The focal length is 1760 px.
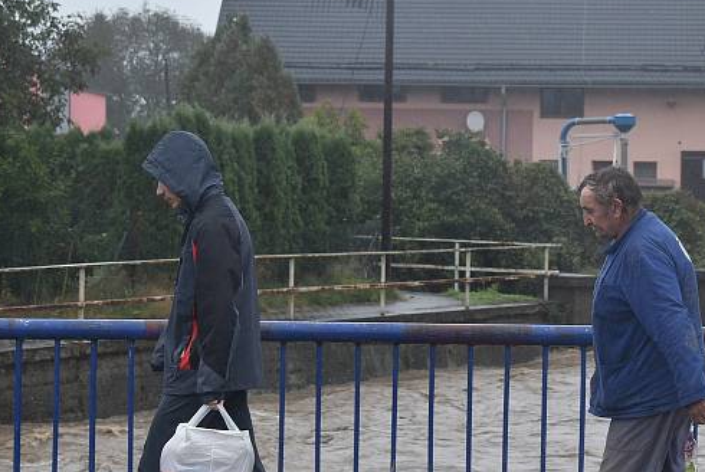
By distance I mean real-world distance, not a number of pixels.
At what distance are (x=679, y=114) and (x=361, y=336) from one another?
50.5 m

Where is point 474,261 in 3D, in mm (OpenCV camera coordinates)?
(2006, 414, 29070)

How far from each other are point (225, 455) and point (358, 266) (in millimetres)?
21770

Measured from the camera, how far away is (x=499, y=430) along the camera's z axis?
1630cm

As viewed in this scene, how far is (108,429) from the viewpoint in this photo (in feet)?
54.6

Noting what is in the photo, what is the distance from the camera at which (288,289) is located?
22071 mm

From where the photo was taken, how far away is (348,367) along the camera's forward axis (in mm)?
21618

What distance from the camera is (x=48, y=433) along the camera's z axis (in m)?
16.4

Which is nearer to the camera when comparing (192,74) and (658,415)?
(658,415)

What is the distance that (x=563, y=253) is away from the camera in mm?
29545

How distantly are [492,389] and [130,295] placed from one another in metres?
4.61

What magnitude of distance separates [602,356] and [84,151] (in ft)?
62.4

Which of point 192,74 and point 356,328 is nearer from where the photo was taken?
point 356,328

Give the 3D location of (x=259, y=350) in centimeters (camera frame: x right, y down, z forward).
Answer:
(-32, 40, 613)

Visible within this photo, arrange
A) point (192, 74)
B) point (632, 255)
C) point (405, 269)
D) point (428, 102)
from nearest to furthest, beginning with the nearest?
point (632, 255), point (405, 269), point (192, 74), point (428, 102)

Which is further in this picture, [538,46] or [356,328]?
[538,46]

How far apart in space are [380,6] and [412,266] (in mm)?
33742

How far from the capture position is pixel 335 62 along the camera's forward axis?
57.4 metres

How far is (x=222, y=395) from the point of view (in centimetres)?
592

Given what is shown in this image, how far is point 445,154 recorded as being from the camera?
3160 cm

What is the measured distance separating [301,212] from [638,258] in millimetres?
21429

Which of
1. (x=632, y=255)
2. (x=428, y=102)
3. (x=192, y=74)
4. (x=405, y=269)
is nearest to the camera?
(x=632, y=255)

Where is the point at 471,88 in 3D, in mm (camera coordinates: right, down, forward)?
(3830, -4756, 56987)
